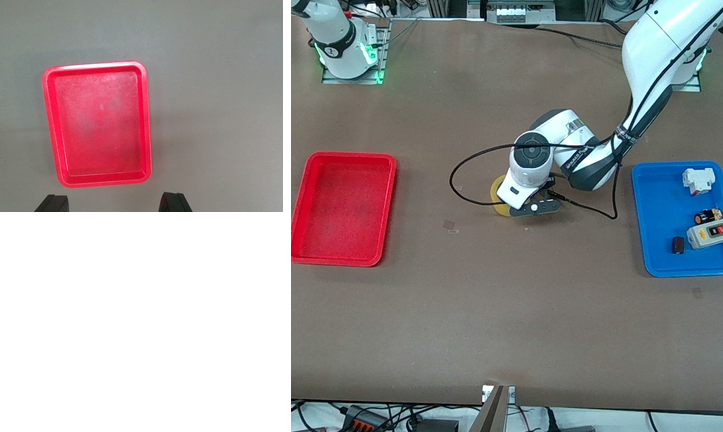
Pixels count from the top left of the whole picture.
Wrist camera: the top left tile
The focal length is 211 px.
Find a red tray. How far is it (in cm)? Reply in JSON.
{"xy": [100, 125], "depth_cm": 58.2}
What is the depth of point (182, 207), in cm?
18.9
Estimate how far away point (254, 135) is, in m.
0.597
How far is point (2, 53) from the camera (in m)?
0.535
